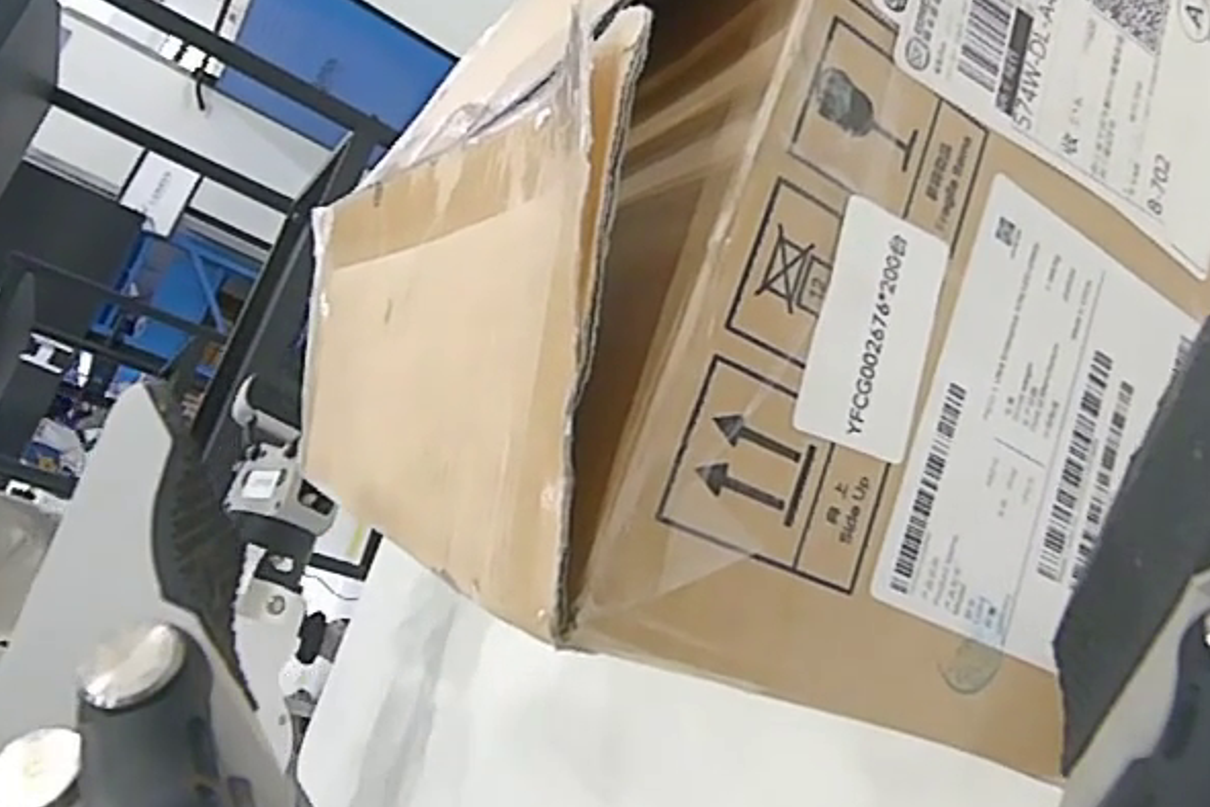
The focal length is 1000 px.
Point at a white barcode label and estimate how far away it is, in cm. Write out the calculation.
Location: (1057, 347)
Endpoints: (939, 622), (1097, 249)
Apparent size = √((1097 - 939)² + (622 - 249)²) = 405 px
Actual size ≈ 10.0 cm
Depth = focal length · actual size / apparent size = 1000 · 10.0 / 405 = 24.7 cm
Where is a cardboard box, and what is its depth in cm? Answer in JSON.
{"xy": [738, 338], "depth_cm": 19.5}
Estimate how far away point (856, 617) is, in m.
0.209
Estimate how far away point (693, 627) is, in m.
0.189
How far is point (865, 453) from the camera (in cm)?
21.0
